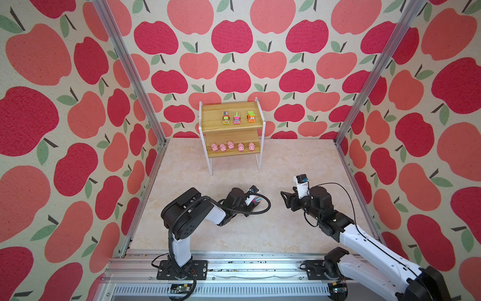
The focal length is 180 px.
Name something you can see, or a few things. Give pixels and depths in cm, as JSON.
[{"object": "green orange toy truck", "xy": [251, 117], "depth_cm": 83.2}, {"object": "brown toy block car", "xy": [226, 118], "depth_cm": 82.1}, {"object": "small pink toy car", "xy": [237, 121], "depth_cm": 82.4}, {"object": "two-tier wooden shelf", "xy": [227, 130], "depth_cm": 81.6}]
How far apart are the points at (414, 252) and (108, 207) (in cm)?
124.4
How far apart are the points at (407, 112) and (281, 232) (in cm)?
72.8
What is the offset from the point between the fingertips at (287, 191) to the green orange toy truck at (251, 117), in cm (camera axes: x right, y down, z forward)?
-16.3, -33.4, 0.4
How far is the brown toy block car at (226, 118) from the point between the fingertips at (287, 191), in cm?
42.7
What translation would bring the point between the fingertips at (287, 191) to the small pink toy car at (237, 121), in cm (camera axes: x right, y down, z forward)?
-22.6, -31.6, -0.4
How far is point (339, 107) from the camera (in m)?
1.08
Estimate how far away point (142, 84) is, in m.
0.97
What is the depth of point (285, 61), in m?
0.90
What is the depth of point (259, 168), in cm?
106.7
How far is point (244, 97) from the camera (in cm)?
104.0
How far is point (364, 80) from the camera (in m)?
0.95
